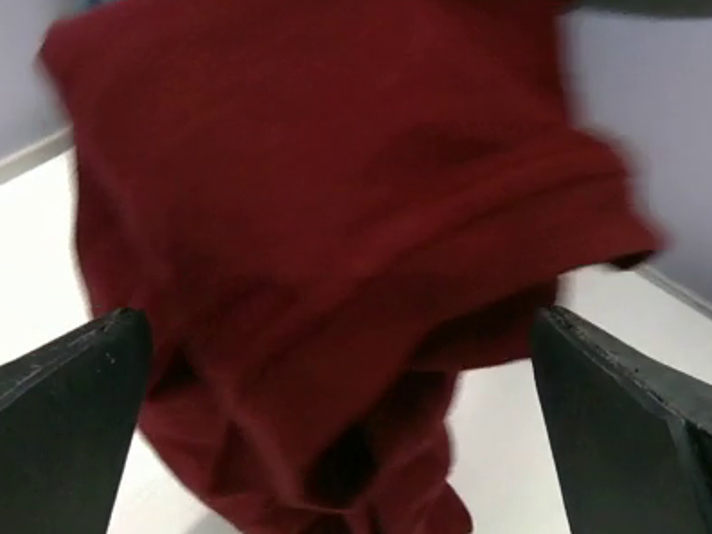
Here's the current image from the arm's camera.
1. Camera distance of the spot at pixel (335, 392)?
13.9 centimetres
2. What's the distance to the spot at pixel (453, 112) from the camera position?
13.8 centimetres
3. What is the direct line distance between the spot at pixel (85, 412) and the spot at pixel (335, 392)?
4.6 centimetres
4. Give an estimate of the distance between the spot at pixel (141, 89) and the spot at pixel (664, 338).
66.4 centimetres
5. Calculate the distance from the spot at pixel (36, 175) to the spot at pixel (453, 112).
62.5 centimetres
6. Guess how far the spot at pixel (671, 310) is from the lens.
72.8 centimetres
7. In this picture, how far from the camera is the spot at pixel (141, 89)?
14.6 centimetres
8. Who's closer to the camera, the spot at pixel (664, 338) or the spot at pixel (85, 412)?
The spot at pixel (85, 412)
